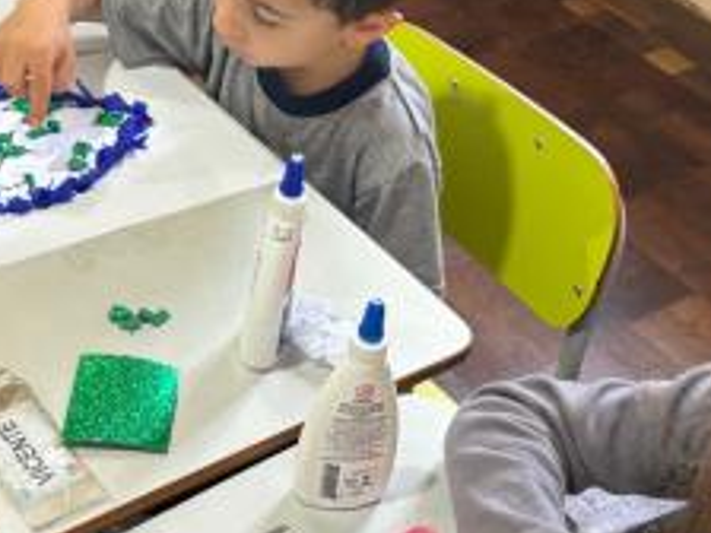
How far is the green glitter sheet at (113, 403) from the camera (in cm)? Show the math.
Opposite edges: (66, 404), (178, 404)
Physical size ≈ 8.0 cm
Size in pixels = 178 - 66 = 112 px
Focal length ≈ 1470 px
Depth = focal length * physical size / size in pixels = 1470 * 8.0 / 112 = 105.0 cm
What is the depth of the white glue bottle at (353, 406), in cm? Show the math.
Opposite edges: (371, 299), (341, 512)
Physical size ≈ 14.4 cm
Size in pixels = sqrt((371 - 341)^2 + (512 - 299)^2) = 215 px
Depth = focal length * physical size / size in pixels = 1470 * 14.4 / 215 = 98.5 cm
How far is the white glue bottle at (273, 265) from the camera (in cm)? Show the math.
Opposite edges: (295, 156), (257, 373)
Physical size ≈ 16.1 cm
Size in pixels = sqrt((295 - 257)^2 + (373 - 156)^2) = 220 px
Depth = focal length * physical size / size in pixels = 1470 * 16.1 / 220 = 107.6 cm
